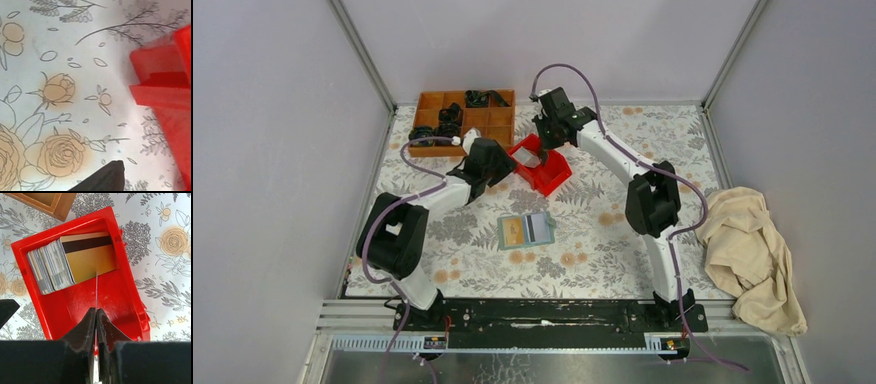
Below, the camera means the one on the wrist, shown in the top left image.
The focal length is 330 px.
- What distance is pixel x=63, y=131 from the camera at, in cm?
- approx. 21 cm
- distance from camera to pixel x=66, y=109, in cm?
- approx. 21 cm
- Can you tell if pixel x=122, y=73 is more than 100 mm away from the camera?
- yep
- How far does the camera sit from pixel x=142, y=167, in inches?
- approx. 9 in
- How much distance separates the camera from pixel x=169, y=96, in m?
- approx. 0.18 m
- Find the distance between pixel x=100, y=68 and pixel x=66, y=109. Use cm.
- approx. 3 cm
